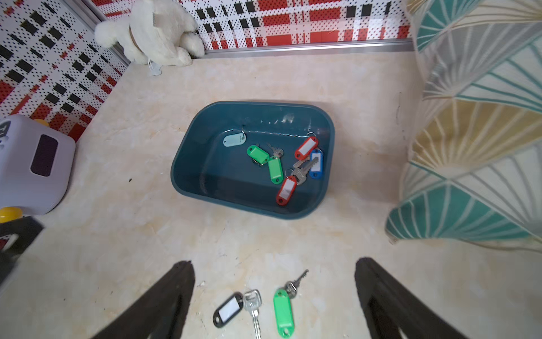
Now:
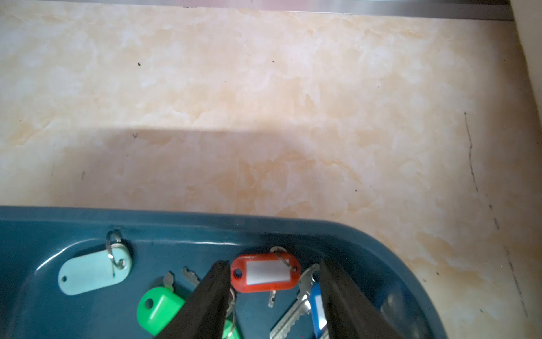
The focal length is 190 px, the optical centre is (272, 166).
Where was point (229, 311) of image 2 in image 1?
[277, 154]
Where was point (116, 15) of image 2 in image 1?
[248, 61]
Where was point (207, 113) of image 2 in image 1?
[278, 94]
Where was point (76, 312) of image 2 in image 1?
[227, 151]
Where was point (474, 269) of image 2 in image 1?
[386, 153]
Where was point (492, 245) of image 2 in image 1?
[398, 145]
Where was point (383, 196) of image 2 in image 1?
[348, 124]
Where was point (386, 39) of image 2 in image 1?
[365, 63]
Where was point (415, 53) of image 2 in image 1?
[379, 68]
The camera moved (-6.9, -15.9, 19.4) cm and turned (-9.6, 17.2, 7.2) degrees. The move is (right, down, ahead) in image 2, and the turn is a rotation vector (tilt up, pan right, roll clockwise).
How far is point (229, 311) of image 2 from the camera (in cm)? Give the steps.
Same point in image 1: (277, 154)
Lens distortion: small, but non-square pixels can throw off triangulation
Estimated depth ≈ 12.5 cm
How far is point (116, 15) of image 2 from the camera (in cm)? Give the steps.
Same point in image 1: (248, 61)
Lens distortion: small, but non-square pixels can throw off triangulation
Estimated depth ≈ 19.0 cm
